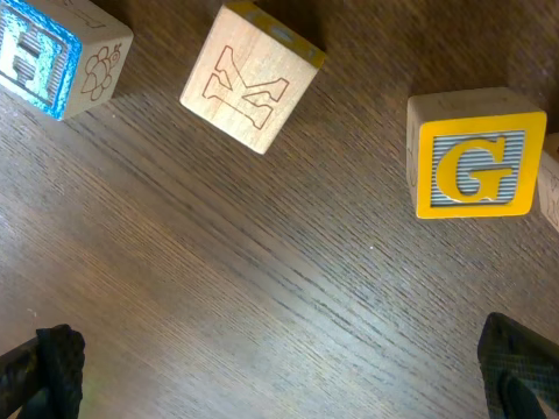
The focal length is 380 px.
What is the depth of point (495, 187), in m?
0.106
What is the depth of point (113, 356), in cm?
23.4
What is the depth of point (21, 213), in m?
0.189
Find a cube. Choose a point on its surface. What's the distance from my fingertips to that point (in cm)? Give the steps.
Where the fingertips would meet: at (266, 344), depth ~ 9.5 cm
Cube: at (476, 128), depth ~ 10.0 cm
Forward = object depth - fingertip depth = 10.0 - 9.5 = 0.5 cm
Right of the fingertips ~ 5.6 cm
Down from the fingertips ~ -5.6 cm
Straight-line distance = sqrt(forward**2 + right**2 + down**2) = sqrt(0.5**2 + 5.6**2 + (-5.6)**2) = 7.9 cm
